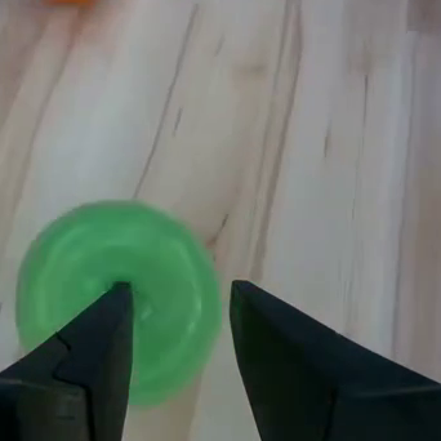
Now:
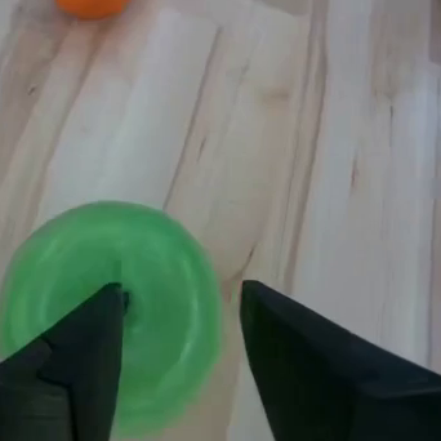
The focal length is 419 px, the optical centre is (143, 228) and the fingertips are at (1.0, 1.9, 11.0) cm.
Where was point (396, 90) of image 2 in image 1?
[371, 58]
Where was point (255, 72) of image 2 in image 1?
[230, 46]
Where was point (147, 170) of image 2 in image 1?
[126, 146]
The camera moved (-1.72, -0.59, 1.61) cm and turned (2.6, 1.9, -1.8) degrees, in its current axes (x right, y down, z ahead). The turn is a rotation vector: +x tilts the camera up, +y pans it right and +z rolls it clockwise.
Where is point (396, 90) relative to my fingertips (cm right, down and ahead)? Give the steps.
Match in image 1: (371, 58)
Lens distortion: small
With the camera's turn undone = (371, 58) rotated by (-2.6, -1.9, 1.8) degrees = (354, 89)
Parallax in x = 354 - 396 = -42 px
Pixels from centre = 354 - 143 = 211 px
Depth = (focal length * move right - pixels from centre * move ahead) / parallax = (419 * (-1.72) - 211 * 1.61) / (-42) = (-720.68 - 339.71) / (-42) = -1060.39 / (-42) = 25.2 cm
Right of the camera ~ 15.4 cm
Down from the camera ~ -8.4 cm
Offset = (right, down, depth) - fingertips = (15.4, -8.4, 25.2) - (1.0, 1.9, 11.0) = (14.4, -10.3, 14.2) cm
Between the fingers? no
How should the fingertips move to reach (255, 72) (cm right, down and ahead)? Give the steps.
Match in image 1: (230, 46)
Lens distortion: small
With the camera's turn undone = (230, 46) rotated by (-2.6, -1.9, 1.8) degrees = (219, 72)
Parallax in x = 219 - 255 = -36 px
Pixels from centre = 219 - 143 = 76 px
Depth = (focal length * move right - pixels from centre * move ahead) / parallax = (419 * (-1.72) - 76 * 1.61) / (-36) = (-720.68 - 122.36) / (-36) = -843.04 / (-36) = 23.4 cm
Right of the camera = (x - centre x) * depth / focal length = (255 - 143) * 23.4 / 419 = 6.3 cm
Down from the camera = (y - centre y) * depth / focal length = (72 - 228) * 23.4 / 419 = -8.7 cm
Offset = (right, down, depth) - fingertips = (6.3, -8.7, 23.4) - (1.0, 1.9, 11.0) = (5.3, -10.6, 12.4) cm
Between the fingers? no
